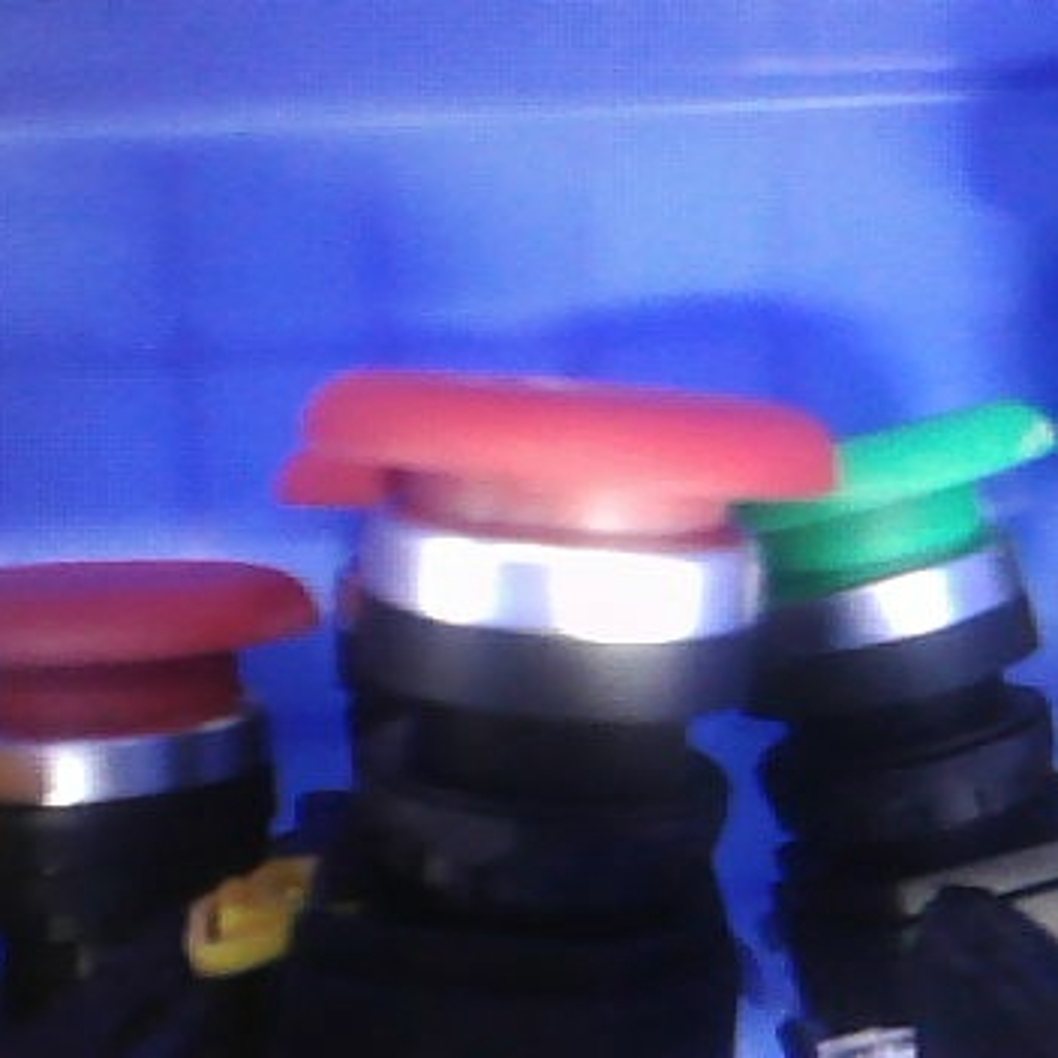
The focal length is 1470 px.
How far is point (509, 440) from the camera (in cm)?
9.8
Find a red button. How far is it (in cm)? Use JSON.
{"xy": [88, 647], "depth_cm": 12.1}
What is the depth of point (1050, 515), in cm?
16.1
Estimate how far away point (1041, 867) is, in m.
0.134
